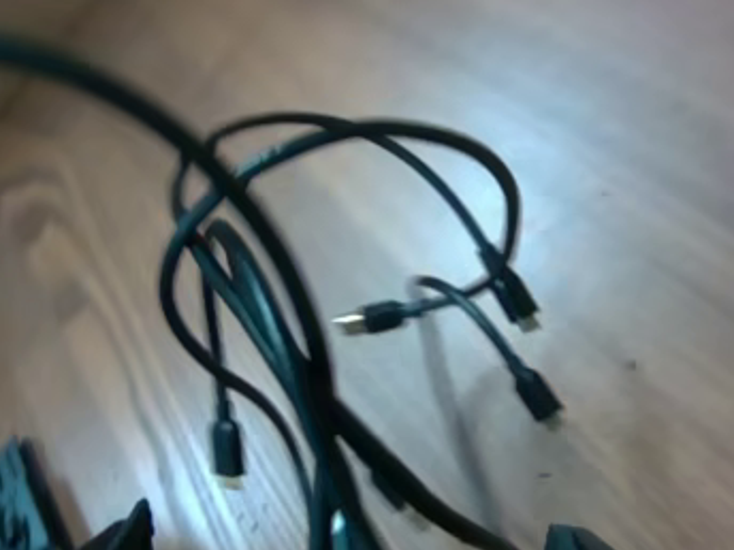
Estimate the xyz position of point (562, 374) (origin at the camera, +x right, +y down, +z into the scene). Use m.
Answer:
(0.118, 0.060, 0.419)

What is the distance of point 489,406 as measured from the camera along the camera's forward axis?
43.2 centimetres

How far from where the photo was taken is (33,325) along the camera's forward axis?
669 millimetres

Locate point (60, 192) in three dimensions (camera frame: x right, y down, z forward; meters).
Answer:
(-0.320, -0.085, 0.719)

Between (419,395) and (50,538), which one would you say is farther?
(50,538)

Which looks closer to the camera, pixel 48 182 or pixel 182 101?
pixel 182 101

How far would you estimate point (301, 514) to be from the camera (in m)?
0.466

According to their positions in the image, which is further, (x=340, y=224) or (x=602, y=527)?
(x=340, y=224)

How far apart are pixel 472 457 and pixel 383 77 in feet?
1.015

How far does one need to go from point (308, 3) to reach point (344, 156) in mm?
177

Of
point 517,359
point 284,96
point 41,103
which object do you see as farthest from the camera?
point 41,103

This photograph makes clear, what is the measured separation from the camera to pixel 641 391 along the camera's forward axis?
1.296ft

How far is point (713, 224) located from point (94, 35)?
0.680 meters

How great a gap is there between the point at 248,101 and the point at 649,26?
0.336 metres

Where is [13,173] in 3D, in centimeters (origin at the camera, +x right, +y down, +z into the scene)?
(-39.7, -11.3, 77.2)

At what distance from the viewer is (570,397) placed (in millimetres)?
412

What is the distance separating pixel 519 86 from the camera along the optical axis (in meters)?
0.502

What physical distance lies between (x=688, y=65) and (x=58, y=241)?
1.903 ft

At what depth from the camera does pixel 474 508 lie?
41.4cm

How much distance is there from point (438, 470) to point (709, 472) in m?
0.154

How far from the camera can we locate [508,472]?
413 millimetres

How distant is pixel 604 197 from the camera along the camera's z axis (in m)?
0.445

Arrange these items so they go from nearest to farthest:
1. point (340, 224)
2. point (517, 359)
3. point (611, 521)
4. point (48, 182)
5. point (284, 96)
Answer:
point (611, 521) → point (517, 359) → point (340, 224) → point (284, 96) → point (48, 182)
